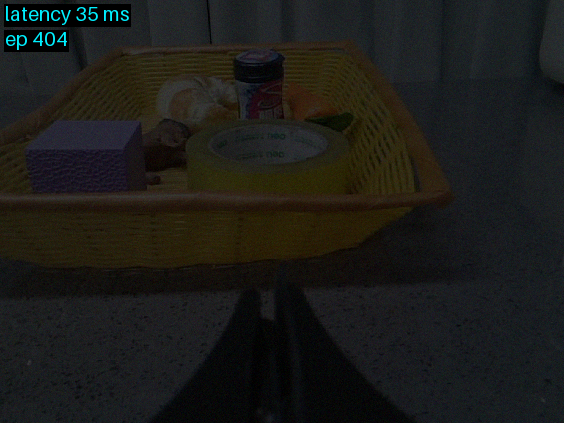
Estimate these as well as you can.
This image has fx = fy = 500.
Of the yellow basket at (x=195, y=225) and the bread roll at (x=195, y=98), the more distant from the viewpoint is the bread roll.
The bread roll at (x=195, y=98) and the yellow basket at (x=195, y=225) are 10.0 inches apart.
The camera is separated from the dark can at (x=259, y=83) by 18.1 inches.
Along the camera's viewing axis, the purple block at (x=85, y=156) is 12.0 inches out.
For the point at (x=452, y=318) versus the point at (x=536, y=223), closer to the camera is the point at (x=452, y=318).
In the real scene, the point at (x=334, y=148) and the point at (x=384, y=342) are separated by 5.3 inches, point to point.
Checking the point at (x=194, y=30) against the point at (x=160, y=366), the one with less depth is the point at (x=160, y=366).
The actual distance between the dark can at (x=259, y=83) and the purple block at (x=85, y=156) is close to 8.0 inches.
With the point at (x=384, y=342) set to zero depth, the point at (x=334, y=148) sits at 3.4 inches.
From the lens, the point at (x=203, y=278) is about 11.7 inches away.
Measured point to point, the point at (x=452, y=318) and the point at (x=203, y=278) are 5.5 inches apart.
